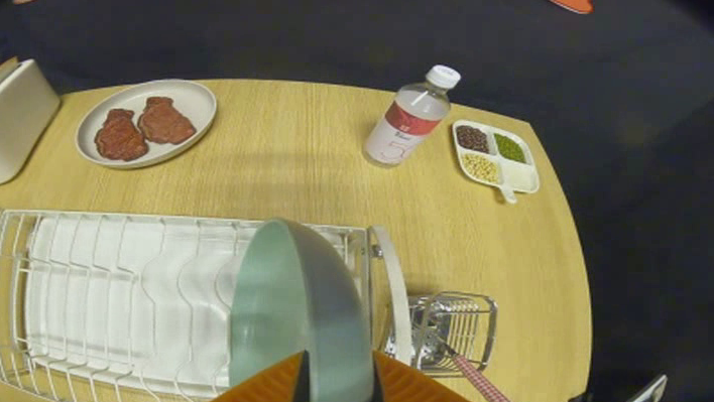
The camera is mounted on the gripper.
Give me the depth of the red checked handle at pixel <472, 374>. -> 0.247 metres.
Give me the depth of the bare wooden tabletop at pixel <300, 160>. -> 0.402 metres.
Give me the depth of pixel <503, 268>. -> 0.416 metres.
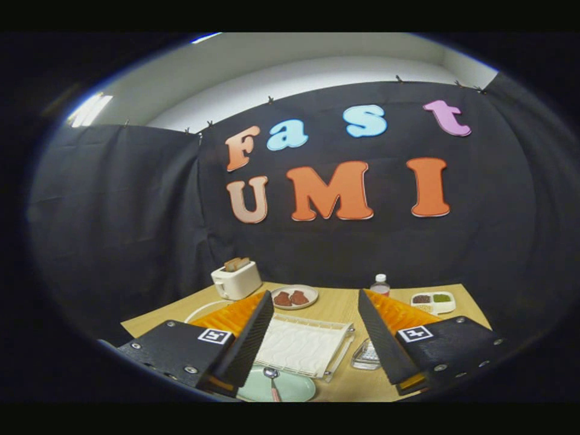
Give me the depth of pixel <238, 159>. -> 0.990 metres.
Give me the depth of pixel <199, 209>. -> 1.144 metres.
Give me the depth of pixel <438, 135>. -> 0.539 metres.
